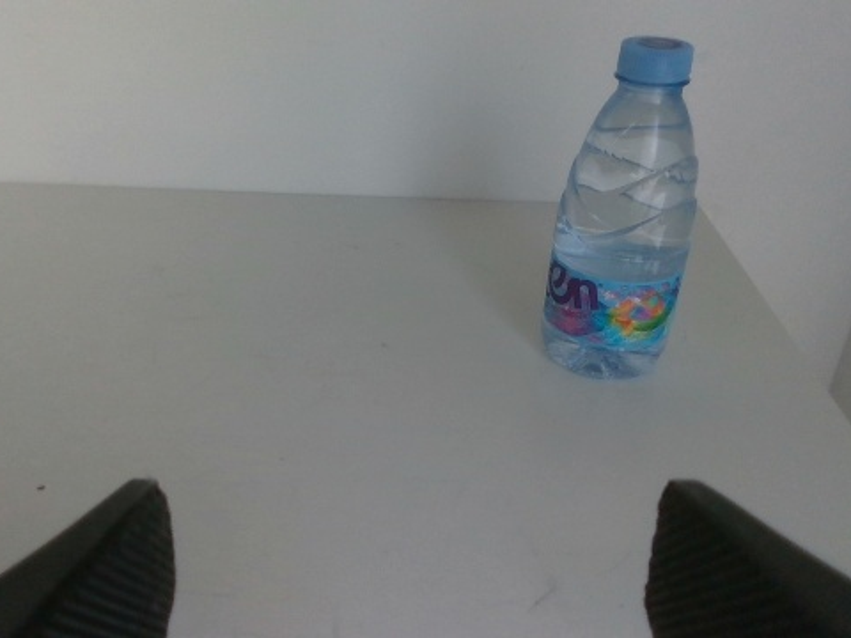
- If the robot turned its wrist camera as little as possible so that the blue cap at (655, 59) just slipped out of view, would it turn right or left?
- left
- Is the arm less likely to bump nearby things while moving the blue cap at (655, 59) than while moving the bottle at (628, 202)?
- yes
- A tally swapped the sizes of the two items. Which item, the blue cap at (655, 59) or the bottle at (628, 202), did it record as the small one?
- the bottle
